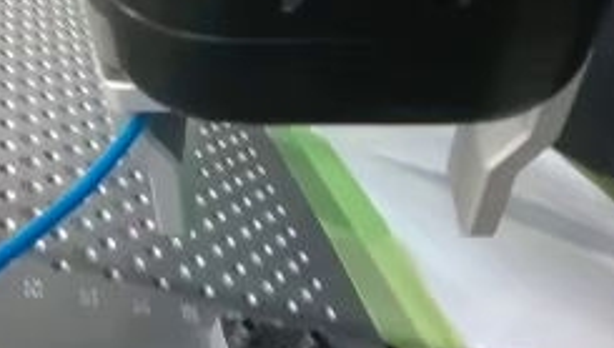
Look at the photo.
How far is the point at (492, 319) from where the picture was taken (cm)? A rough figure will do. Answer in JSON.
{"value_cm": 41}
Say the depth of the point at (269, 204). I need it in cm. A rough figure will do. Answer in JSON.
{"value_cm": 40}
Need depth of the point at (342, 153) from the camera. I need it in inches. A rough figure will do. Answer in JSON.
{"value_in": 20}
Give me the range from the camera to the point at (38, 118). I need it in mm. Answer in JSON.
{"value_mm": 369}
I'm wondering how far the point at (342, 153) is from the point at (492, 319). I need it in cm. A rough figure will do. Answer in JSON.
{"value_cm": 16}
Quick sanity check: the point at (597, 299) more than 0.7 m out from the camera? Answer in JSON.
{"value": false}
